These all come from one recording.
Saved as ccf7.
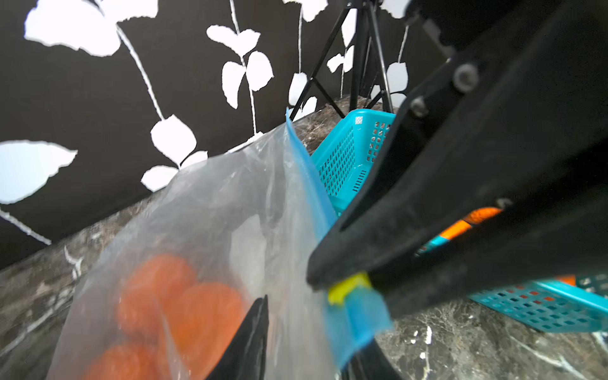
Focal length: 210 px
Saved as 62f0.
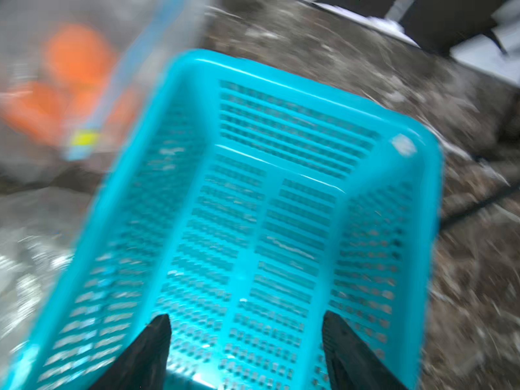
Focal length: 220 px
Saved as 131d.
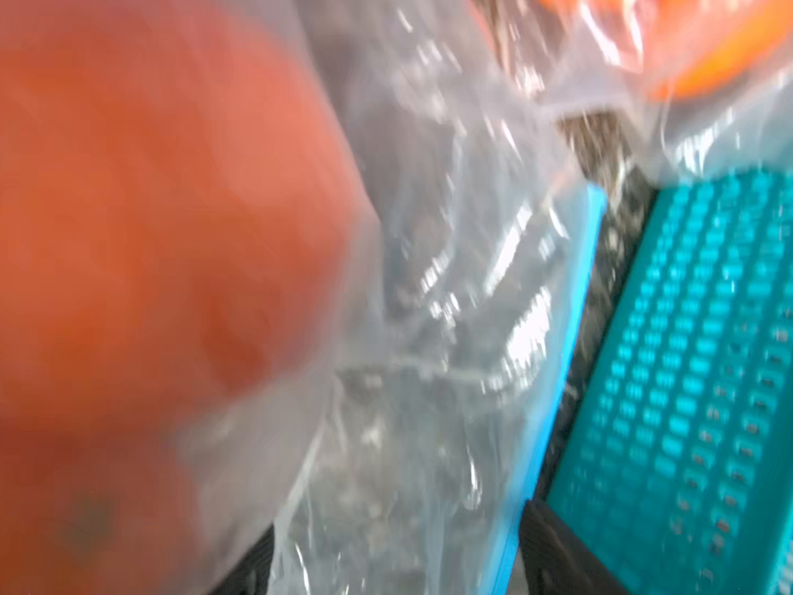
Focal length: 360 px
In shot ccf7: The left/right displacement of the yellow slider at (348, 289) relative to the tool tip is 1.2 cm right.
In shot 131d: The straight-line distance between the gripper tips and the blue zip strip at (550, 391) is 16.2 cm.
